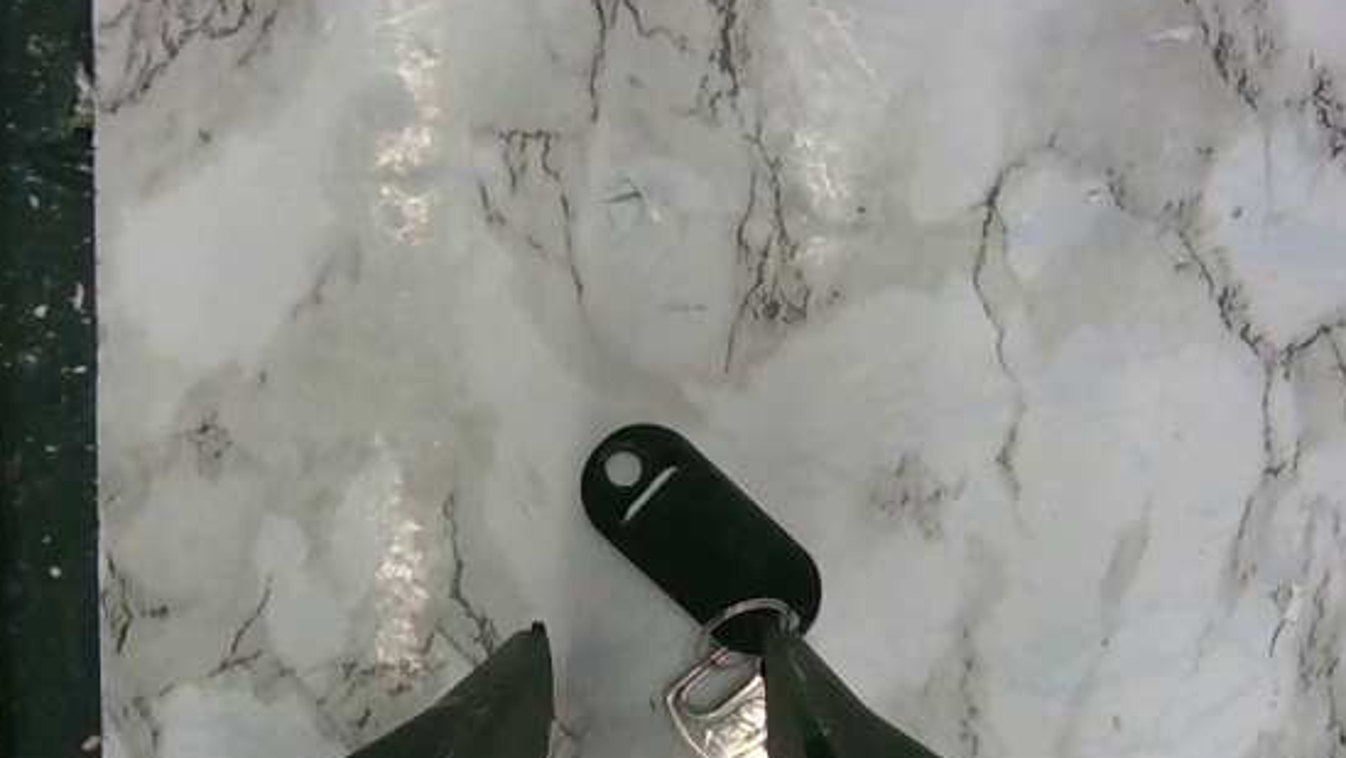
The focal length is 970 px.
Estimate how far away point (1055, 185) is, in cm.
16.1
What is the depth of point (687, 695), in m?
0.176
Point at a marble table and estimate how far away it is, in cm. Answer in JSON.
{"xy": [1082, 300], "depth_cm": 16.5}
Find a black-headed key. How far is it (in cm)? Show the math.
Location: (697, 528)
Edge pixels: (599, 447), (803, 632)
Apparent size = √((803 - 599)² + (632 - 447)²) = 275 px
True size ≈ 4.9 cm
Depth = focal length × true size / apparent size = 970 × 4.9 / 275 = 17.3 cm
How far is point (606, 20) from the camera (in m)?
0.153
